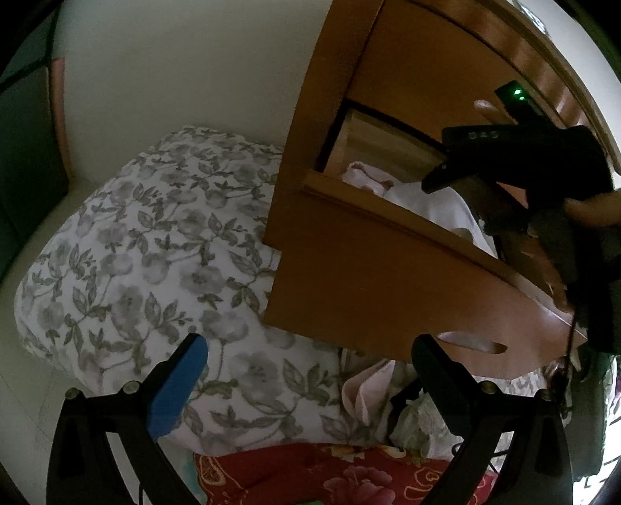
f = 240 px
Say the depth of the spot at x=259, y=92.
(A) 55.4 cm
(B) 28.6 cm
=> (A) 55.4 cm
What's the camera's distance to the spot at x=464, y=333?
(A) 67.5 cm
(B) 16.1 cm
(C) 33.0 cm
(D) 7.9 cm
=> (B) 16.1 cm
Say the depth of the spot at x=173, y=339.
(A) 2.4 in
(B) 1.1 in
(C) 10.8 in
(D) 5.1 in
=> (C) 10.8 in
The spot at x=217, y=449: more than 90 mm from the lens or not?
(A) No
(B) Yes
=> (B) Yes
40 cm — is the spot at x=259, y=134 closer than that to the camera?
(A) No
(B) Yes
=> (A) No
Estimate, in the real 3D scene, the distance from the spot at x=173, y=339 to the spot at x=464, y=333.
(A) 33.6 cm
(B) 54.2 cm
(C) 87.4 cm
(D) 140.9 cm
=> (A) 33.6 cm
